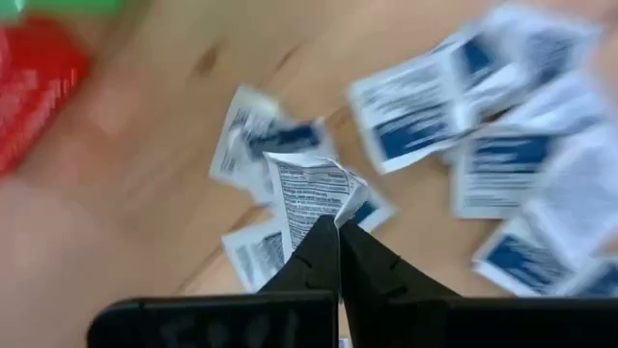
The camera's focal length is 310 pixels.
Input: what is distance of the spot at pixel (596, 190) to the camera
(Unit: centimeters) Roughly is fine. Spell it out.
Output: Fifteen centimetres.
Input: I want to know how far the spot at pixel (145, 181) is from the spot at pixel (436, 157). (Unit: centimeters) Roughly is fine. Spell it out.
Output: Sixteen centimetres.
Input: The spot at pixel (416, 93) is how far from the camera in centimeters? Roughly is fine. Spell it out.
Output: Fifteen centimetres.
Input: Find the distance between the spot at pixel (416, 93) and the spot at pixel (110, 65). (Unit: centimeters) Roughly is fine. Spell it out.
Output: Sixteen centimetres.
